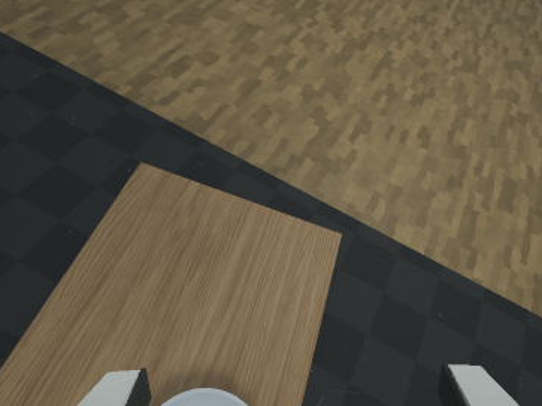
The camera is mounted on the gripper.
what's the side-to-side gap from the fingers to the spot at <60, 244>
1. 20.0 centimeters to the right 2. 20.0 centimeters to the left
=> 2.
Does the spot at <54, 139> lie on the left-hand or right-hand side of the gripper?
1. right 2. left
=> 2.
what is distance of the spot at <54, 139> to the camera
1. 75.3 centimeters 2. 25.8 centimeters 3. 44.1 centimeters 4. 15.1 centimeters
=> 3.
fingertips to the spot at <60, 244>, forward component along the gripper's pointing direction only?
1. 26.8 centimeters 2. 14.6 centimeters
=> 1.
